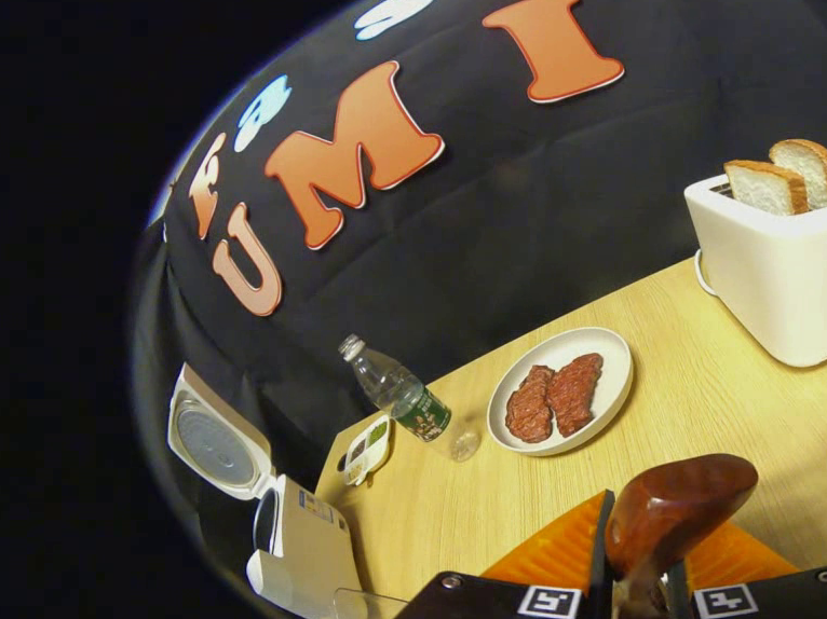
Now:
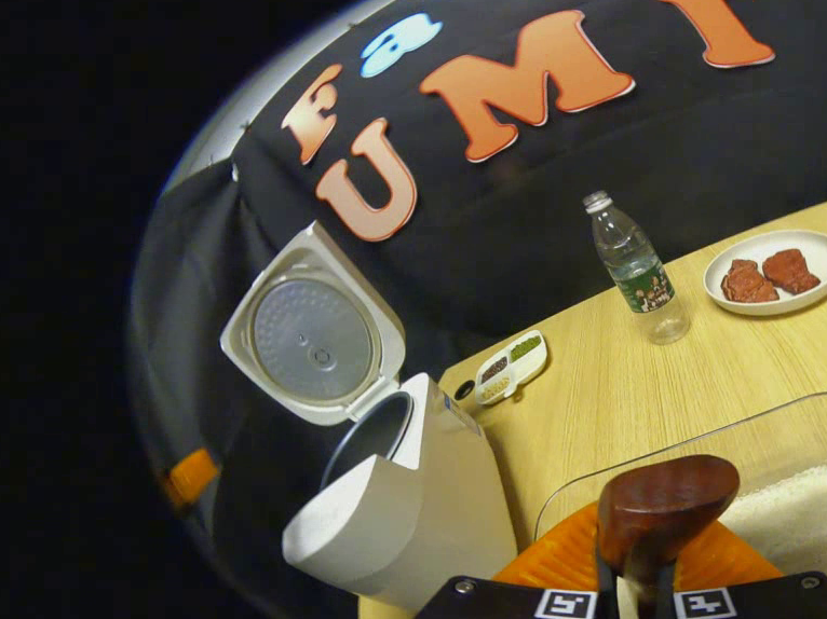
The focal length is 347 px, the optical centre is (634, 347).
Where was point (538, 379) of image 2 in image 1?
[381, 469]
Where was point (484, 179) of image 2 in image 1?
[327, 263]
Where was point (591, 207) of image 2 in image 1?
[347, 354]
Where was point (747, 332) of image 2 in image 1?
[514, 468]
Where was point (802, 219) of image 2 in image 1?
[637, 295]
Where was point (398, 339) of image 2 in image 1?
[262, 452]
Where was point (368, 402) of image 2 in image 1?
[262, 489]
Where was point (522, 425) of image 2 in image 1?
[370, 512]
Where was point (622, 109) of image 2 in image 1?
[438, 175]
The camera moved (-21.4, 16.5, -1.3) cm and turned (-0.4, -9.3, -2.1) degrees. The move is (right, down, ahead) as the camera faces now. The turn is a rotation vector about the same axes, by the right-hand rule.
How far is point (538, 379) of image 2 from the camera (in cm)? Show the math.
Same point in image 1: (381, 469)
Lens distortion: too large to triangulate
Estimated depth ≈ 52.6 cm
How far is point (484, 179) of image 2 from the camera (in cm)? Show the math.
Same point in image 1: (327, 263)
Lens distortion: too large to triangulate
Estimated depth ≈ 56.9 cm
